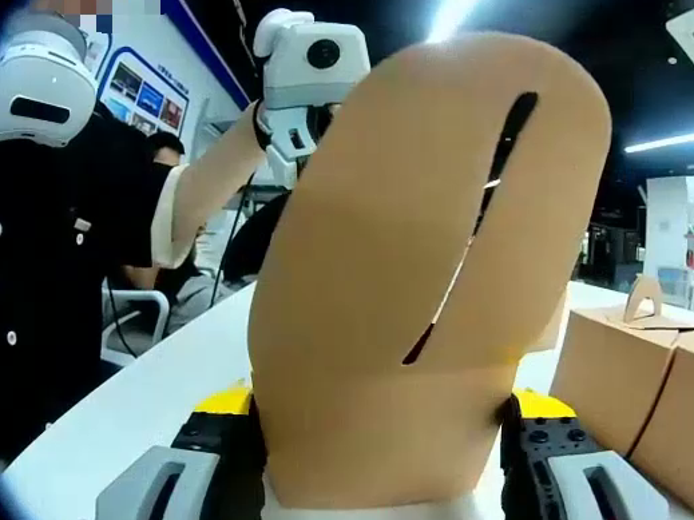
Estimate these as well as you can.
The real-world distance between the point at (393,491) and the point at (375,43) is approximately 3161 millimetres.
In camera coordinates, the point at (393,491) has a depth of 81 millimetres.
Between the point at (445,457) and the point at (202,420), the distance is 88 millimetres.
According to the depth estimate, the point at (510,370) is 80 millimetres from the camera.
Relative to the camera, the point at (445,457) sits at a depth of 80 millimetres.
